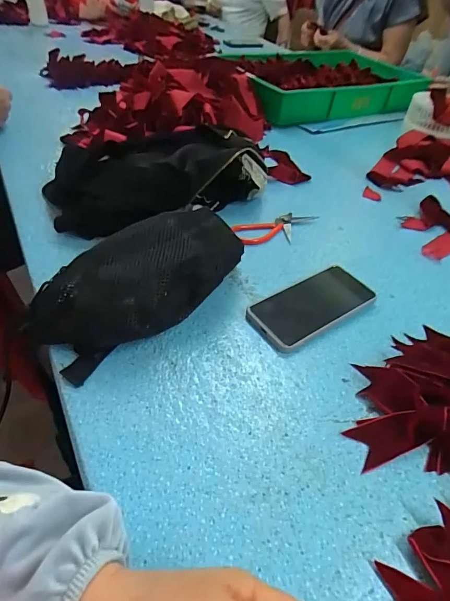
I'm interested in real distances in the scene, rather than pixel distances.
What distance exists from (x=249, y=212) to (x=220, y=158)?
0.377 ft

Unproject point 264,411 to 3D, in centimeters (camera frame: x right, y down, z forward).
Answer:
(3.9, 10.9, 36.9)

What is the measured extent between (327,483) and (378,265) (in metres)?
0.331

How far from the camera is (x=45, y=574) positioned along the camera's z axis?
0.201 metres

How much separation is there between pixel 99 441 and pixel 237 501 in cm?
13.2

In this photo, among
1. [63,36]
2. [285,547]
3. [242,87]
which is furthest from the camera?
[63,36]

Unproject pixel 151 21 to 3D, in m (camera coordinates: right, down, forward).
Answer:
(-0.259, -0.985, 1.326)

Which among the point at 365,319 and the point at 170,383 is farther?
the point at 365,319

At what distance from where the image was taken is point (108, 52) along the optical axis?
1.250 m

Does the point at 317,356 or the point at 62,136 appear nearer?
the point at 317,356

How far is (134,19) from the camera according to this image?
135.4 cm

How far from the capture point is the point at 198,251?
0.414 meters

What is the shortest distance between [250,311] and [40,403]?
0.850m

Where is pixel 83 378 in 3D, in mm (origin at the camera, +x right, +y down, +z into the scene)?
(-142, 78, 377)

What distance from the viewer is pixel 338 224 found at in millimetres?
617

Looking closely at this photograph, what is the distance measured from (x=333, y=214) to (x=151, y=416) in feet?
1.511

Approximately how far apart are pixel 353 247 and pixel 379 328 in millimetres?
166

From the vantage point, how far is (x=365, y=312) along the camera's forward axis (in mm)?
473

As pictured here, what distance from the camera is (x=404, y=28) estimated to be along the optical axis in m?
1.298

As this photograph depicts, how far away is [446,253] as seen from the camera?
58.3 cm

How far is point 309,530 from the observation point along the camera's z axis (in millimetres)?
298

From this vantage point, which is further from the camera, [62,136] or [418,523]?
[62,136]

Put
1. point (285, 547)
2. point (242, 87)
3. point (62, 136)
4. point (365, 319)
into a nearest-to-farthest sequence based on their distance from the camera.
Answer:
point (285, 547)
point (365, 319)
point (62, 136)
point (242, 87)
